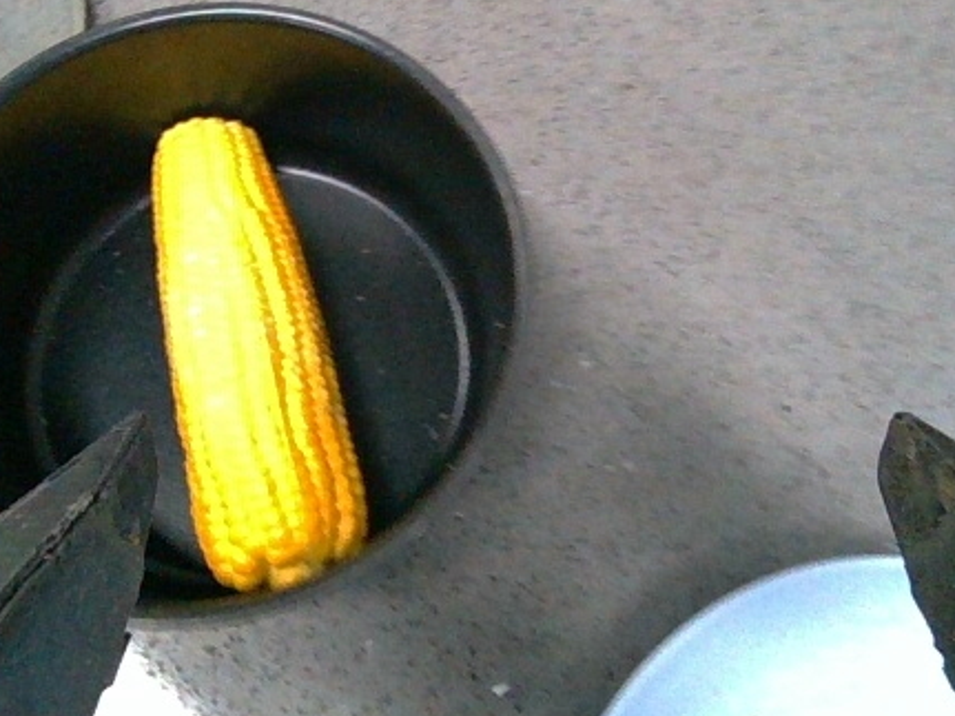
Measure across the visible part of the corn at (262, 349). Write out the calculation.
Actual span: about 4.8 cm
Edges: (170, 365), (327, 339)
Apparent span = sqrt((327 - 170)^2 + (365 - 339)^2) = 159 px
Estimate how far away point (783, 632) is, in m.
0.262
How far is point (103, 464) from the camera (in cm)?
8.8
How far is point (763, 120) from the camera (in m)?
0.359
